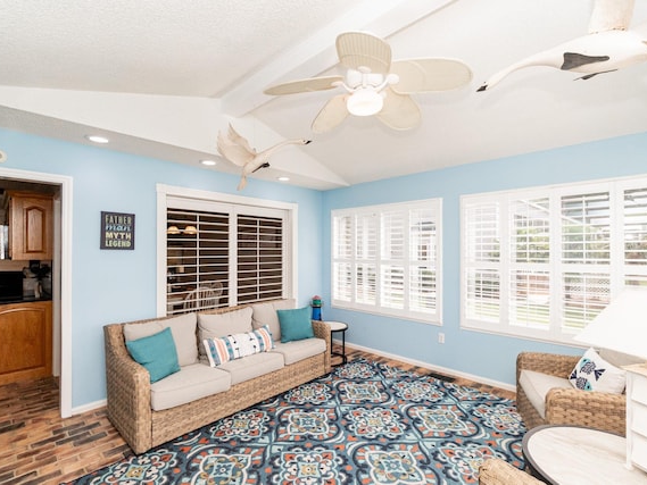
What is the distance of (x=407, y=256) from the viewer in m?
4.48

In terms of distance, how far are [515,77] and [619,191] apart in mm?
1477

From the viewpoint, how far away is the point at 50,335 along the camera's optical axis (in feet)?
13.5

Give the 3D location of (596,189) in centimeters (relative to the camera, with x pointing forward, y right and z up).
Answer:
(306, 255, 50)

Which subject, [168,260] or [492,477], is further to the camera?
[168,260]

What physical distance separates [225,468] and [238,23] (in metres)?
2.86

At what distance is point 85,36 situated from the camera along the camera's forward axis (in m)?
1.93

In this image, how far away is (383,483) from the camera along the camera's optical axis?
217 centimetres

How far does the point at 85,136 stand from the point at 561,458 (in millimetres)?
3979

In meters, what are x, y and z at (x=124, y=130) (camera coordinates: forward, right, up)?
(2.94, -1.69, 0.96)

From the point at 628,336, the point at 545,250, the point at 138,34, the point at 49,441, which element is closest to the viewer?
the point at 628,336

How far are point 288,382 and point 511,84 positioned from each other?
3.43 metres

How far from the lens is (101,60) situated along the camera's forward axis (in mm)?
2260

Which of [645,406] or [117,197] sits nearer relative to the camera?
[645,406]

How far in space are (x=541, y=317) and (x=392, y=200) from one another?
2250mm

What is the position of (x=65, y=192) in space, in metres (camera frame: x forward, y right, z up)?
(3.15, -2.33, 0.45)

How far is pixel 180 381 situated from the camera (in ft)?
9.26

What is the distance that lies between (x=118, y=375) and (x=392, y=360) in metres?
3.18

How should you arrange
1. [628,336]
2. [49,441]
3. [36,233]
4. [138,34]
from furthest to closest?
1. [36,233]
2. [49,441]
3. [138,34]
4. [628,336]

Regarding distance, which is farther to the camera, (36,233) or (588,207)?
(36,233)

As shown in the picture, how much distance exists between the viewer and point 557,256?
328 centimetres

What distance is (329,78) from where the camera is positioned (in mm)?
1644

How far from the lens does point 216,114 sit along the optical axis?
11.4ft
